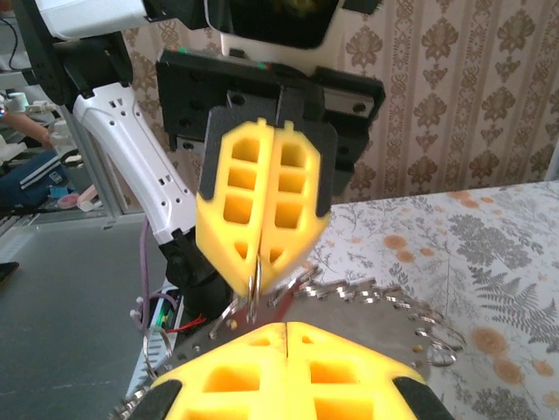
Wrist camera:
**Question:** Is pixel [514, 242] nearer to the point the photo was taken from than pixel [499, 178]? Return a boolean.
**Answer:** True

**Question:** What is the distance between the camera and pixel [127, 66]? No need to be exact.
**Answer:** Approximately 39 cm.

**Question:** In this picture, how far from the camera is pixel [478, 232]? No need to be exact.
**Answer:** Approximately 60 cm.

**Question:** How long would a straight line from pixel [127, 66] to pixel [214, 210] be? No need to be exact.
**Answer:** Approximately 36 cm.

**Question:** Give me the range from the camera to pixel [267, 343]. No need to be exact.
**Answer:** Approximately 8 cm.

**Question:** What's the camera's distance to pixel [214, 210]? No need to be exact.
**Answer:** Approximately 12 cm.

